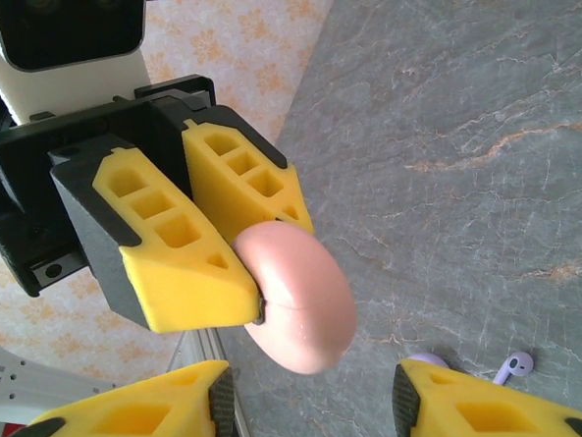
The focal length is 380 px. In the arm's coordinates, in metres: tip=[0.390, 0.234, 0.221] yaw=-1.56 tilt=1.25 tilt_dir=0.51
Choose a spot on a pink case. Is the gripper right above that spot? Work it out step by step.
Pink case: pixel (297, 300)
Going straight down, the gripper lands: right of the image
Gap right in the image: about 0.000 m
Gap up in the image: about 0.019 m
Image right, in the arm's axes = (cos(yaw), sin(yaw)) = (cos(-1.56), sin(-1.56)) = (0.011, -1.000)
Image up, in the arm's axes = (-sin(yaw), cos(yaw)) = (1.000, 0.011)
Move = gap right * image right + gap up * image up = 0.000 * (0.011, -1.000) + 0.019 * (1.000, 0.011) = (0.019, 0.000) m
Goal = tip + move = (0.390, 0.234) + (0.019, 0.000) = (0.409, 0.234) m
Distance to move = sqrt(0.019^2 + 0.000^2) = 0.019 m
Lined up (within 0.02 m)? 0.019 < 0.02, so yes
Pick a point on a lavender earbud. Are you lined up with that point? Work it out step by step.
Lavender earbud: pixel (514, 364)
Going straight down, the gripper lands: right of the image
Gap right in the image: about -0.049 m
Gap up in the image: about 0.033 m
Image right, in the arm's axes = (cos(yaw), sin(yaw)) = (cos(-1.56), sin(-1.56)) = (0.011, -1.000)
Image up, in the arm's axes = (-sin(yaw), cos(yaw)) = (1.000, 0.011)
Move = gap right * image right + gap up * image up = -0.049 * (0.011, -1.000) + 0.033 * (1.000, 0.011) = (0.032, 0.049) m
Goal = tip + move = (0.390, 0.234) + (0.032, 0.049) = (0.422, 0.283) m
Distance to move = sqrt(0.032^2 + 0.049^2) = 0.059 m
Lined up (within 0.02 m)? 0.059 >= 0.02, so no
